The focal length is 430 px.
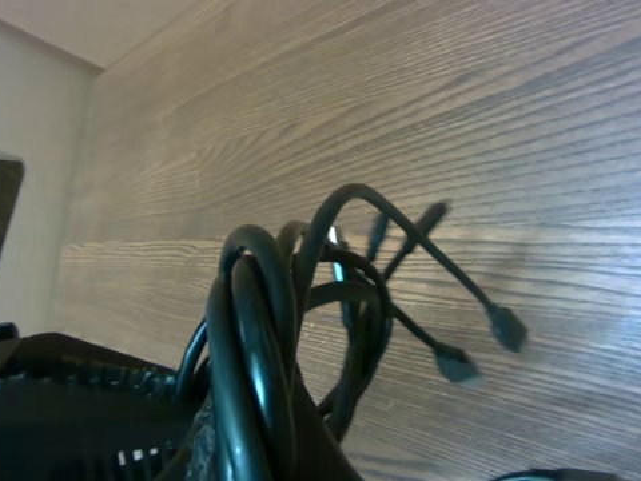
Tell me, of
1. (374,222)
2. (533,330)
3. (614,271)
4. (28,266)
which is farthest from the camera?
(28,266)

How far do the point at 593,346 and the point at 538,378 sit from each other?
1.39 inches

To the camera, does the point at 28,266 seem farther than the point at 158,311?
Yes

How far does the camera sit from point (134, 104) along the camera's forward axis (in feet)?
2.429

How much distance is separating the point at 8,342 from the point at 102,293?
24.38 inches

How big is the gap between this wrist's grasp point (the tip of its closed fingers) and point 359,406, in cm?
27.2

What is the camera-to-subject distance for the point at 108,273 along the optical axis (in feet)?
2.251

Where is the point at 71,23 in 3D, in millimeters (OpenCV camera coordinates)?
(-451, -394, 735)

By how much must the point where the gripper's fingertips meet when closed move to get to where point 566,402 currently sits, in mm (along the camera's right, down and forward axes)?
(150, 59, 168)

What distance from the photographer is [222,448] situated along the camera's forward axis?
0.194ft

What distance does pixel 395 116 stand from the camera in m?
0.373

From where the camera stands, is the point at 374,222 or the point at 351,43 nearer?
the point at 374,222

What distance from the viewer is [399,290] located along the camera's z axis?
0.342 m

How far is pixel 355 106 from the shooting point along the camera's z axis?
15.92 inches

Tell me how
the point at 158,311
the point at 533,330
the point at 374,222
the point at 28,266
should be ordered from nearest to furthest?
the point at 533,330, the point at 374,222, the point at 158,311, the point at 28,266

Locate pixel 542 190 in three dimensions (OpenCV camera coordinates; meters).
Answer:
(0.140, -0.032, 0.291)

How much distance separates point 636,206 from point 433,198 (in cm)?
12.1

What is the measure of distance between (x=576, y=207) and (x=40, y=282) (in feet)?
3.032

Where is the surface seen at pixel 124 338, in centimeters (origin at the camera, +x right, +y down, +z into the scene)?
(-28.9, 14.5, 61.4)

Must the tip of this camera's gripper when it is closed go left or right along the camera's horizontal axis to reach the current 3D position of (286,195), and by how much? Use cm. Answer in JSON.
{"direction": "left", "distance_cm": 2.6}

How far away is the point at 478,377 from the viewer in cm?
29.5

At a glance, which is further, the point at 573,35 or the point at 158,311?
the point at 158,311

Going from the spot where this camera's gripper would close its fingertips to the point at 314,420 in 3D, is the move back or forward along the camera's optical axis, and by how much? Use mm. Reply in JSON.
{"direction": "back", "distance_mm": 22}

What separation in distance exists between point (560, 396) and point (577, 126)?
0.536ft

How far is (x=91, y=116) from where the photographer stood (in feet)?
2.894

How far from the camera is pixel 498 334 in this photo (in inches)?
11.49

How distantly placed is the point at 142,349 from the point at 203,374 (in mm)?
505
